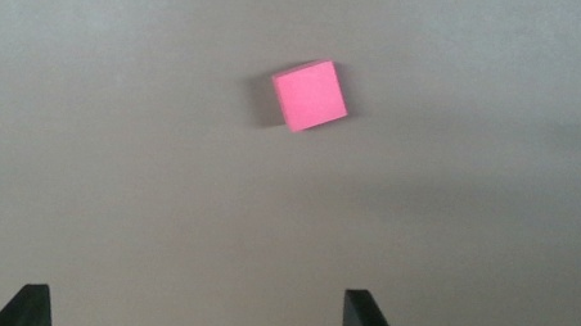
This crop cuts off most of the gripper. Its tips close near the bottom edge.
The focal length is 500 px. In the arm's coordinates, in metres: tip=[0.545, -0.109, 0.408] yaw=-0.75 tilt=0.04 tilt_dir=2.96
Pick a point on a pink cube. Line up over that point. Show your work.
Pink cube: pixel (309, 91)
Where the gripper would land: (232, 142)
Offset right in the picture ≈ 0.081 m
Offset up in the picture ≈ 0.060 m
Picture right, in the arm's axes = (cos(yaw), sin(yaw)) = (cos(-0.75), sin(-0.75)) = (0.732, -0.682)
Picture up, in the arm's axes = (-sin(yaw), cos(yaw)) = (0.682, 0.732)
Move = offset right * picture right + offset up * picture up = 0.081 * (0.732, -0.682) + 0.060 * (0.682, 0.732) = (0.100, -0.011) m
New position = tip + move = (0.545, -0.109) + (0.100, -0.011) = (0.645, -0.120) m
Length of the move = sqrt(0.100^2 + (-0.011)^2) = 0.101 m
Lined up to begin with (within 0.02 m)? 0.101 >= 0.02, so no
